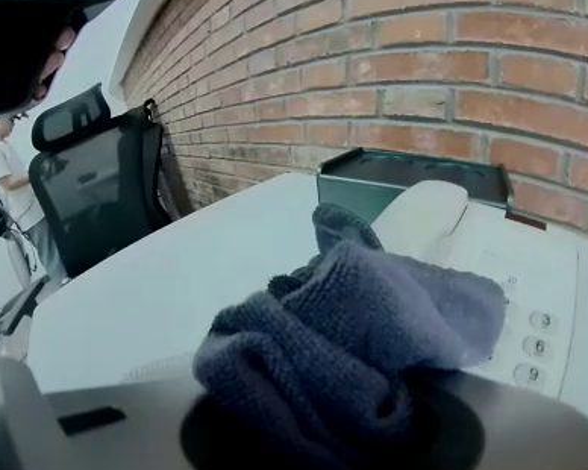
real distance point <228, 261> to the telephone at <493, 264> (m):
0.29
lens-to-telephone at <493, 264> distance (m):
0.12
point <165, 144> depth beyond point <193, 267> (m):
1.03
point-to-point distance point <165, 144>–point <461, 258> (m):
1.62
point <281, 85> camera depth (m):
0.49
